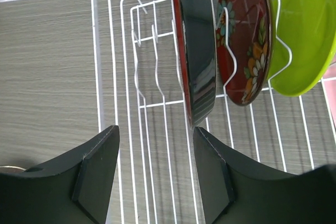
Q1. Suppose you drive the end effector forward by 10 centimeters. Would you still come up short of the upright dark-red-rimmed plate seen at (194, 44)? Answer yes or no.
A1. No.

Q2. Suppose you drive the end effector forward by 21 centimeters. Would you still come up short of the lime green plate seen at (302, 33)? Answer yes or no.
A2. No.

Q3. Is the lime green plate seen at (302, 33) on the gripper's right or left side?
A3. From what I can see, right.

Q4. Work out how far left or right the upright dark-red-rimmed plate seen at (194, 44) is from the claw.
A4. Estimate: 1.1 inches to the right.

